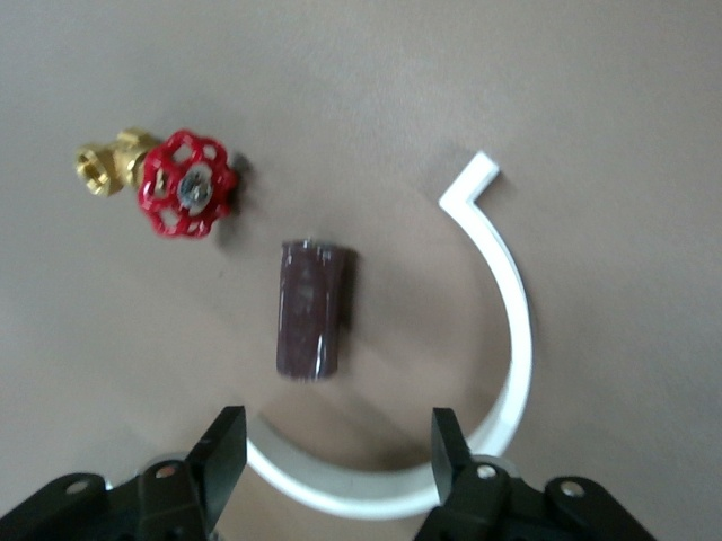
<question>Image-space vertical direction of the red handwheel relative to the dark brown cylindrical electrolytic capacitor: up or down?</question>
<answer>up</answer>
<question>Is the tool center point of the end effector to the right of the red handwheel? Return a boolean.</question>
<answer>true</answer>
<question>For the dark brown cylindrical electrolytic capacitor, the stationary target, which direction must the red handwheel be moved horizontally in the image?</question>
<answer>right</answer>
